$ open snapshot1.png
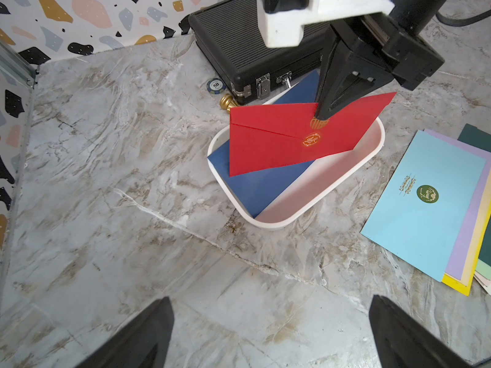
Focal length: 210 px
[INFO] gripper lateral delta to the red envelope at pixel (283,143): right by 1.5 cm
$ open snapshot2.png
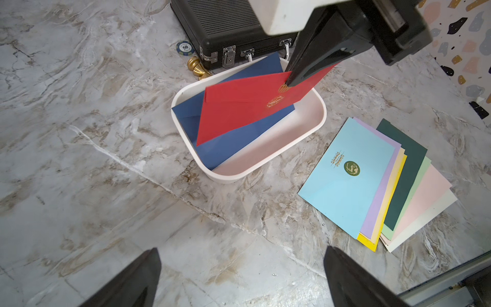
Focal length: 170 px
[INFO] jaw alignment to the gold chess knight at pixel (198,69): left by 8.8 cm and up by 8.3 cm
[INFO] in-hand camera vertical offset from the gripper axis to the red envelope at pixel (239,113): up by 4.0 cm
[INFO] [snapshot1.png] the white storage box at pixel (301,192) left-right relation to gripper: right
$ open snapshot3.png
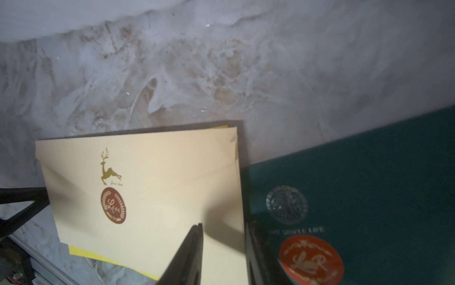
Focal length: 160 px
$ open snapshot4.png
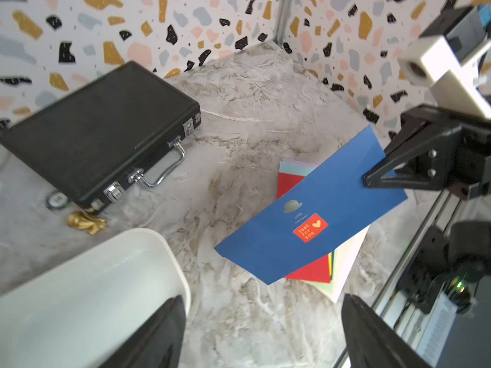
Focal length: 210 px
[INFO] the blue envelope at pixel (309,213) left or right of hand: right
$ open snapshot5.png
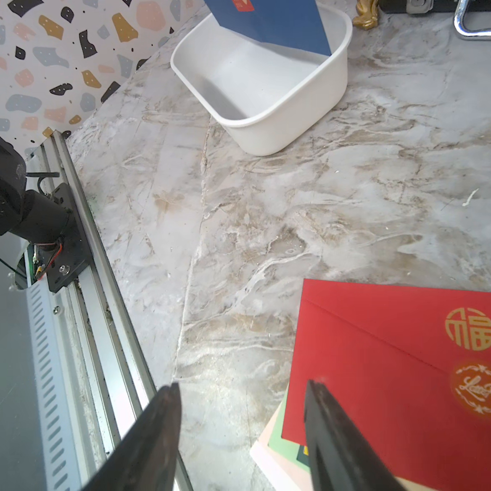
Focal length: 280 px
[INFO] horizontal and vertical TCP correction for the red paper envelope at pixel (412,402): right by 10.6 cm and down by 7.8 cm
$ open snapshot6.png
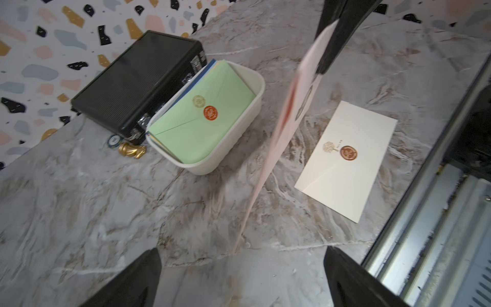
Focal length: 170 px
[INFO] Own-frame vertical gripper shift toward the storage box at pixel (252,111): up
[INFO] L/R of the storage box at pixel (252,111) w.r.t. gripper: right
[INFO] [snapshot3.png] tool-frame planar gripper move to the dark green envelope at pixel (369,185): right by 6.3 cm and up by 4.1 cm
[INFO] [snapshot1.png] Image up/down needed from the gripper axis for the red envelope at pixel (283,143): up
